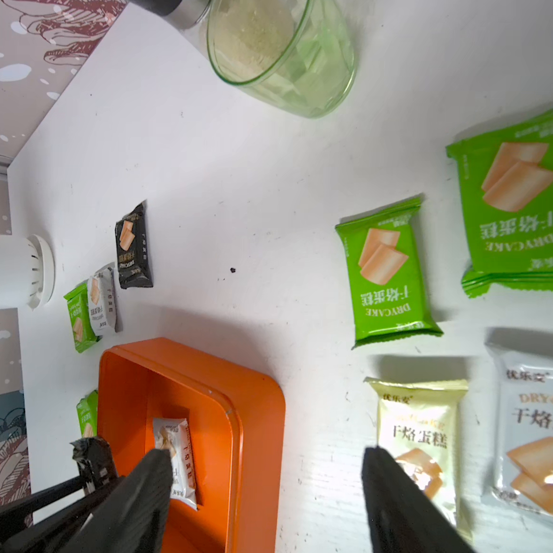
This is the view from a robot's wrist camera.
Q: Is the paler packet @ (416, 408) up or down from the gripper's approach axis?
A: down
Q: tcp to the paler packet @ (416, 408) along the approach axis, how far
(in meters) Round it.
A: 0.07 meters
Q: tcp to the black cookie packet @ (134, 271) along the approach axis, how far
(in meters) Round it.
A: 0.26 meters
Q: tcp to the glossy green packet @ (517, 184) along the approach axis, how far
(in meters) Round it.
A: 0.10 meters
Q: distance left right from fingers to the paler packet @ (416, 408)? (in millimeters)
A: right 87 millimeters
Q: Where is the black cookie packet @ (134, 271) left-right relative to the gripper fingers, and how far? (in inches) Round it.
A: left 6 inches
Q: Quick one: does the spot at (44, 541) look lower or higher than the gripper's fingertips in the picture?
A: lower
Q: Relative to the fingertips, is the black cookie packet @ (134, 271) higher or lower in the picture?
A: higher
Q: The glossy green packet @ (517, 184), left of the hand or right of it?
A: right
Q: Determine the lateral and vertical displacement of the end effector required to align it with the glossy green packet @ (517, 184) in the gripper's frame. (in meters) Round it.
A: right 0.12 meters, up 0.06 meters
